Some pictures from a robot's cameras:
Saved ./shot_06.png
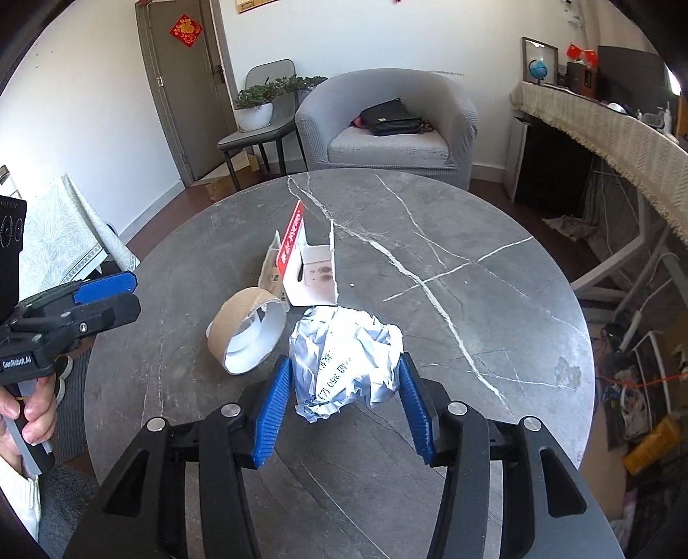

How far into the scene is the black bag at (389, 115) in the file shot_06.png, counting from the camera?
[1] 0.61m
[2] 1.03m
2
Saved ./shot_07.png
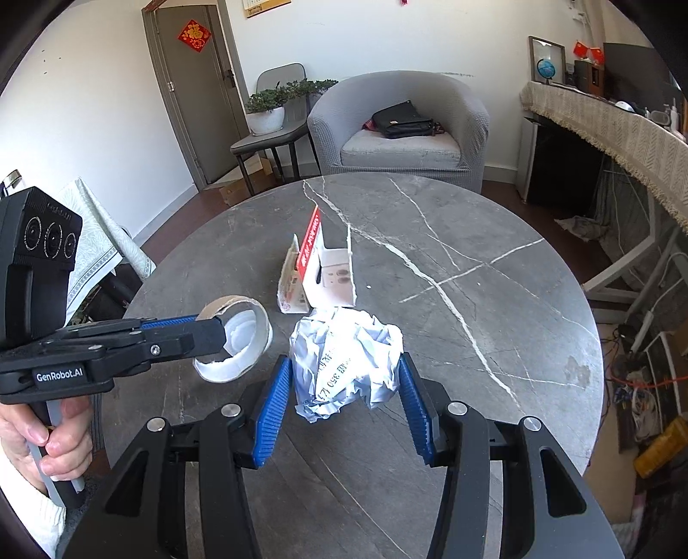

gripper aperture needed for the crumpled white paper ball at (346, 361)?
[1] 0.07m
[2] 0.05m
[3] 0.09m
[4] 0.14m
2
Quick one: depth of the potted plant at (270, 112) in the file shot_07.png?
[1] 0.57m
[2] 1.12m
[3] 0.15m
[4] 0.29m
2
